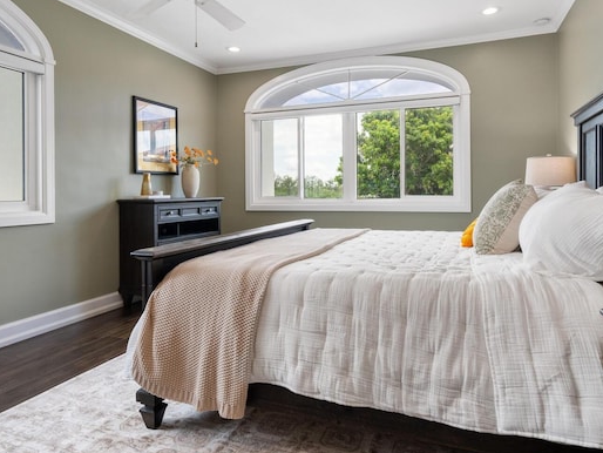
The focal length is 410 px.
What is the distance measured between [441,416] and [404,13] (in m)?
3.54

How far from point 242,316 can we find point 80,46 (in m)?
3.20

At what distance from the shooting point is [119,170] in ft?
13.1

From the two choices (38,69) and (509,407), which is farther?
(38,69)

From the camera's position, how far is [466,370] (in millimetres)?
1384

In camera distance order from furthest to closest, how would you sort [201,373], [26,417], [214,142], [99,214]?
[214,142] → [99,214] → [26,417] → [201,373]

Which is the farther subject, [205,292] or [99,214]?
[99,214]

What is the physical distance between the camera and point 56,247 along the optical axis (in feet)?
11.4

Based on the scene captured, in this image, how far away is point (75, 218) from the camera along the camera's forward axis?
11.8ft

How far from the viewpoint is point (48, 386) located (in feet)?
7.80

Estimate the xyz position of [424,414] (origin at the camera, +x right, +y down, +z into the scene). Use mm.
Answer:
(427, 652, 1446)

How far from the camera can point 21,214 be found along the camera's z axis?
3.16 meters

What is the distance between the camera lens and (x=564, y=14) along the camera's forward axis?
3620mm

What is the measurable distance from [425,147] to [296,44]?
189 centimetres

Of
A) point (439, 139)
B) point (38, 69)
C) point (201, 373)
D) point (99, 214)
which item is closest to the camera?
point (201, 373)

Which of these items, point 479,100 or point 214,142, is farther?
point 214,142

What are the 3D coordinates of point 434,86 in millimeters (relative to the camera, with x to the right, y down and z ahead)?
(1529, -1611, 4587)

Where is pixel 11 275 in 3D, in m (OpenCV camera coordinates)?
(-2.18, 0.36, 3.12)

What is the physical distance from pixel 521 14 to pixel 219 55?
130 inches

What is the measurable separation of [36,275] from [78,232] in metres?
0.49

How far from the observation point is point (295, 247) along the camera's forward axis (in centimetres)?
236

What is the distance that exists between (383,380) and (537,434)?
498 mm

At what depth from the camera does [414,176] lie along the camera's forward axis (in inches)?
186
